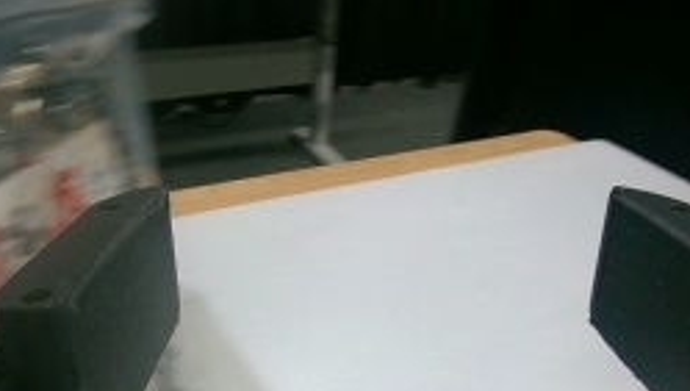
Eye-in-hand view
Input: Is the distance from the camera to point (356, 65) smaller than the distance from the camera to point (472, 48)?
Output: No.
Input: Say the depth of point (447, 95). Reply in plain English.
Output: 2.91 m, roughly.
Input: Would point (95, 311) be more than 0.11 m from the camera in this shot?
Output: No.
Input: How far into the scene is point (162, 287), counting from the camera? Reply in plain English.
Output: I'd say 0.10 m.
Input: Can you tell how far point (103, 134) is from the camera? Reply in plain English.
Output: Roughly 0.22 m.
